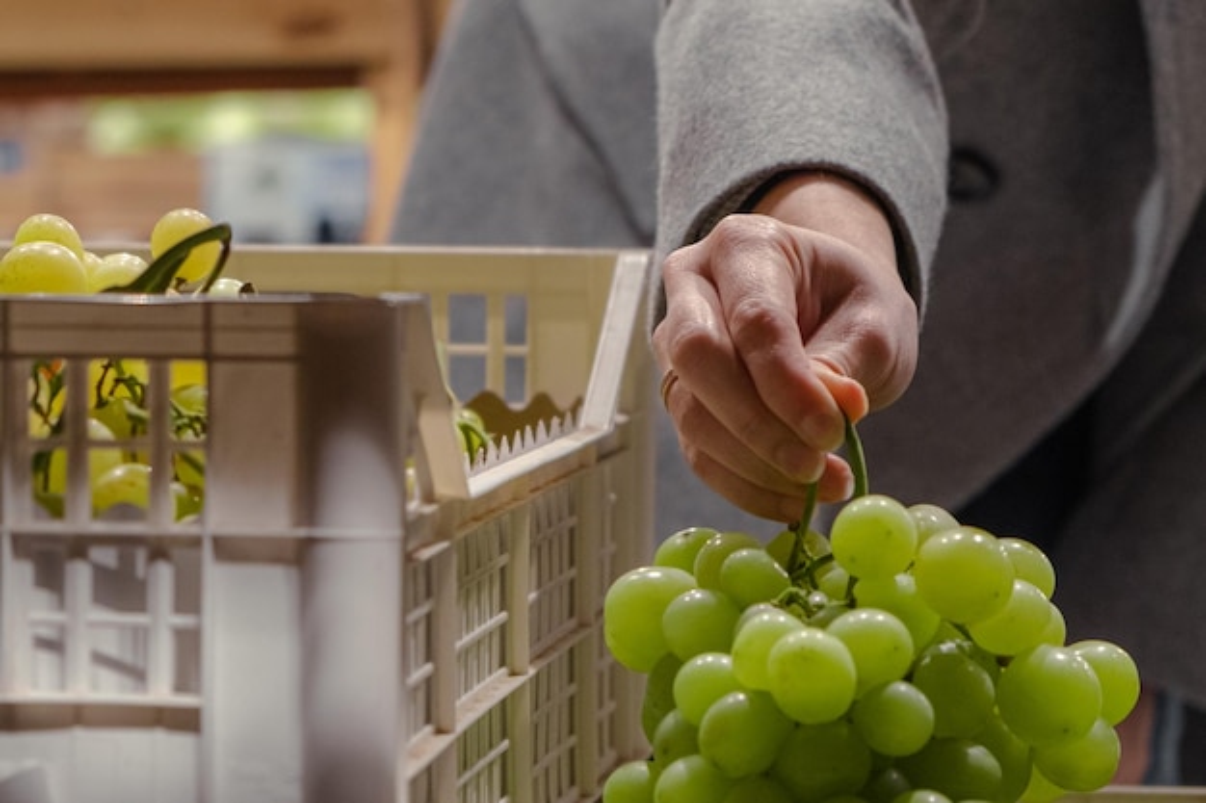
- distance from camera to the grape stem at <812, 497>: 64.8cm
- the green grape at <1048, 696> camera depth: 62.8cm
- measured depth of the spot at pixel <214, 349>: 57.6cm
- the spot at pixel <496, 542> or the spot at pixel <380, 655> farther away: The spot at pixel <496, 542>
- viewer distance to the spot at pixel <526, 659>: 69.8cm
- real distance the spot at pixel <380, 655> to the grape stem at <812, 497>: 12.3cm
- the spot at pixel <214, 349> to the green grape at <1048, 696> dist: 20.8cm
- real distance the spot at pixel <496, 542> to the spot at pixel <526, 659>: 3.7cm
